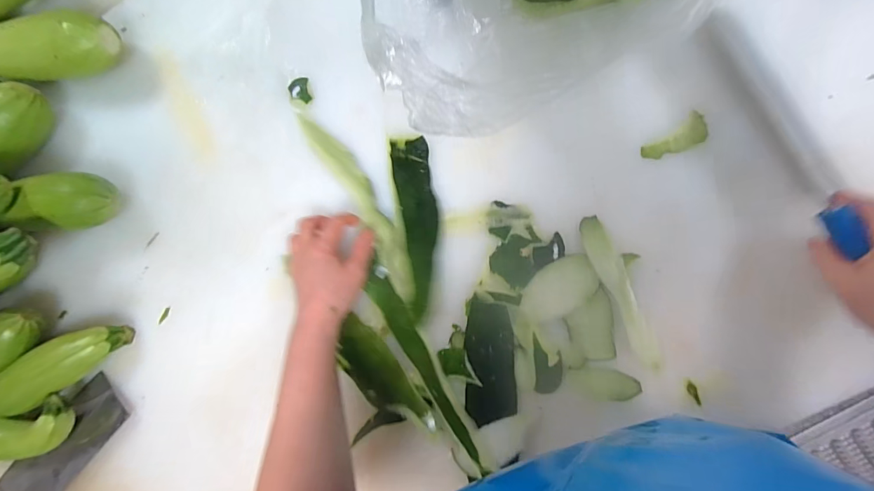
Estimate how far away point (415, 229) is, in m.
0.456
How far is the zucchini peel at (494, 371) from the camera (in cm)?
44.1
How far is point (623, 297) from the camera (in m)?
0.424
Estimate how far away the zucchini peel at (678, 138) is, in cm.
43.1
